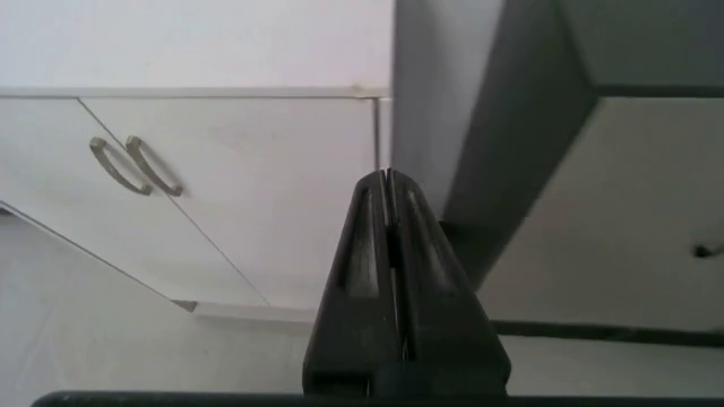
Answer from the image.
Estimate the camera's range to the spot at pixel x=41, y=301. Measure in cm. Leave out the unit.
128

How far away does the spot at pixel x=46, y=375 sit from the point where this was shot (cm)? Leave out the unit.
113

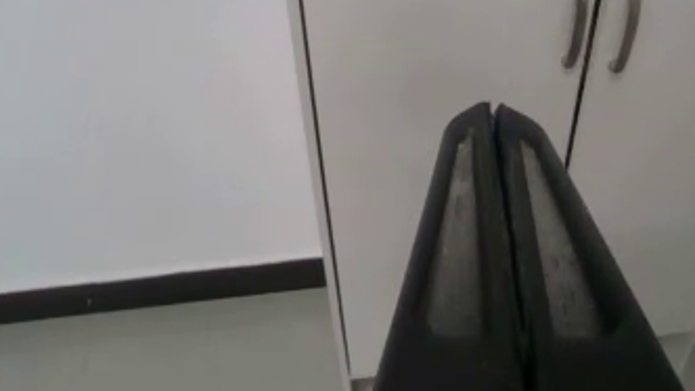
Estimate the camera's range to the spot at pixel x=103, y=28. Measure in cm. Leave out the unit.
96

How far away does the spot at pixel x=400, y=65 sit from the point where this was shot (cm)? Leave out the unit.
64

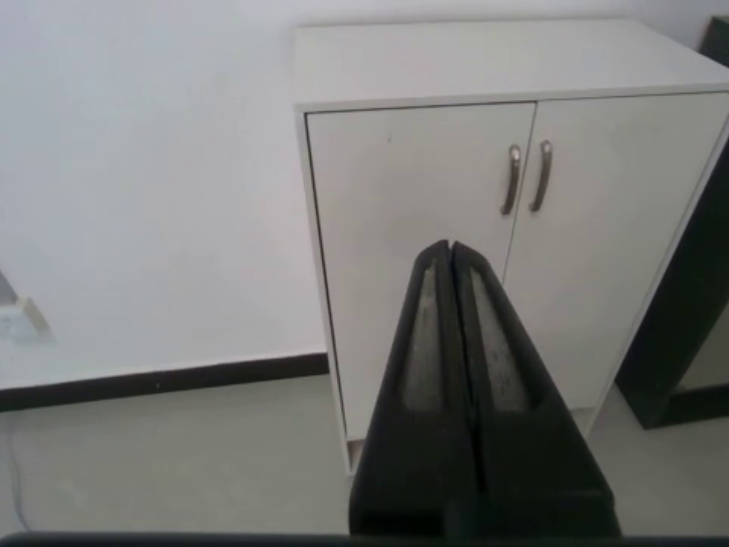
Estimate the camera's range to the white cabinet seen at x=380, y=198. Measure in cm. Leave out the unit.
64

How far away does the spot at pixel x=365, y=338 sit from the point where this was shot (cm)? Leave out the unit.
80

